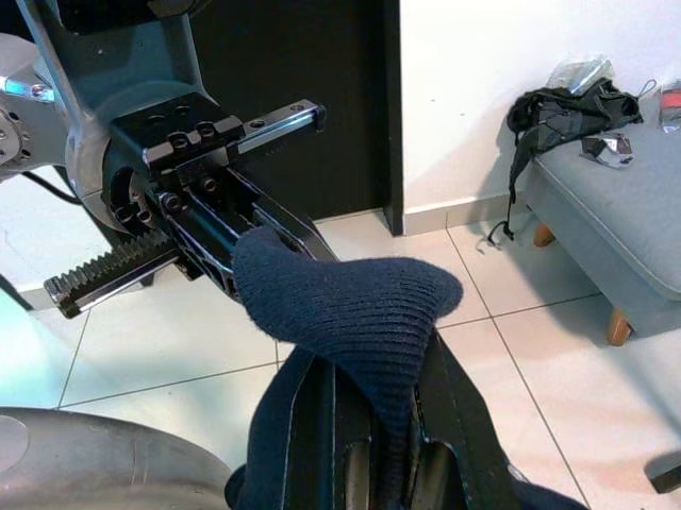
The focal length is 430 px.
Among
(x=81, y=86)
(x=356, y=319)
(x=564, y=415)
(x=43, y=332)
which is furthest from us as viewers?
(x=43, y=332)

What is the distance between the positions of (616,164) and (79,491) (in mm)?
975

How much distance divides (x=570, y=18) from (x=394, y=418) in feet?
3.617

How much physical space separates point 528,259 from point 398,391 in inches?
46.72

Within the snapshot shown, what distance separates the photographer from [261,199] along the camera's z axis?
0.142 m

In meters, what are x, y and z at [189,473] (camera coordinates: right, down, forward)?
(-0.115, 0.173, 0.327)

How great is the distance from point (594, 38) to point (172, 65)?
1080mm

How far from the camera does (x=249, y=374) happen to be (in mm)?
1014

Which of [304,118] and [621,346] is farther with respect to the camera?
[621,346]

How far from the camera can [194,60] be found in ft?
0.523

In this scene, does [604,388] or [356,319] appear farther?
[604,388]

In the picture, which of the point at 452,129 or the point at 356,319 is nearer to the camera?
the point at 356,319

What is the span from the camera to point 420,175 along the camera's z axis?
1.142 metres

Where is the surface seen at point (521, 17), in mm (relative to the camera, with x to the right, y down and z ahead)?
(384, -486, 900)

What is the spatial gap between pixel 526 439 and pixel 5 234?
133.2 cm

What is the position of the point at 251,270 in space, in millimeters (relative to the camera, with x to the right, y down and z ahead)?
(-16, 4, 80)

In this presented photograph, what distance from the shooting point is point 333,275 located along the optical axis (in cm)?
7.5

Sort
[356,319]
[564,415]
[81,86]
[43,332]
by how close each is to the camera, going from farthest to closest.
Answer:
[43,332] > [564,415] > [81,86] > [356,319]

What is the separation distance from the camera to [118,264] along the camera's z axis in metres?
0.142

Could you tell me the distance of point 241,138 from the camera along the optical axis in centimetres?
14.5

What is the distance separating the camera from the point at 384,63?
36.22 inches

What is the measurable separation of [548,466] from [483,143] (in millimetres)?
740

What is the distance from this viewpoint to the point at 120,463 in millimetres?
305
